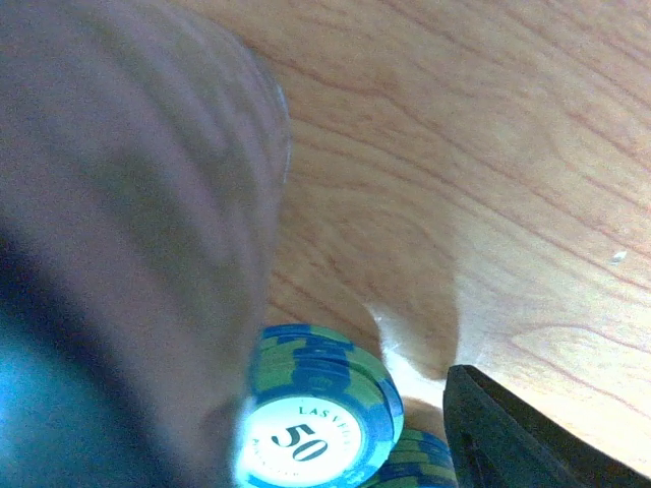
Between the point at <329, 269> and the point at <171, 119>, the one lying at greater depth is the point at <329, 269>.
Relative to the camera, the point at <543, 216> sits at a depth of 8.4 cm.
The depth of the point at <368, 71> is 7.0 cm.
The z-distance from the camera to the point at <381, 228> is 8.3 cm.
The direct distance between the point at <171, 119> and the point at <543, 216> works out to 7.6 cm.
